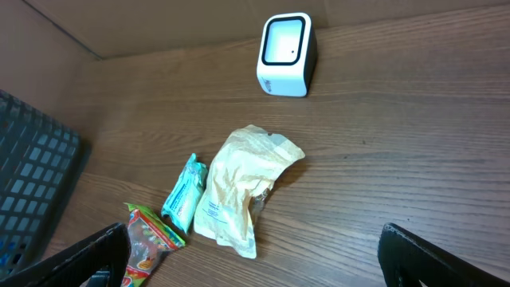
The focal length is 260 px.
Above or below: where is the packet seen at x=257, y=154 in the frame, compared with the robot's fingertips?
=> above
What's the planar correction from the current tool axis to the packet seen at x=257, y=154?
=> 0.6 cm right; 11.1 cm down
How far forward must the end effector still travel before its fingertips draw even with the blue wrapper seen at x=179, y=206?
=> 28.9 cm
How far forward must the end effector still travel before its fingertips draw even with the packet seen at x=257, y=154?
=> 28.2 cm
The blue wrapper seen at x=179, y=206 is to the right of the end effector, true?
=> nope
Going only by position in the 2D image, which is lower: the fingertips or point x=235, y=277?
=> point x=235, y=277
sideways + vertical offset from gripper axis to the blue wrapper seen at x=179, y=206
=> 12.9 cm left; 21.8 cm down
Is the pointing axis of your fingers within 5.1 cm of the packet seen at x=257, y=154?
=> nope
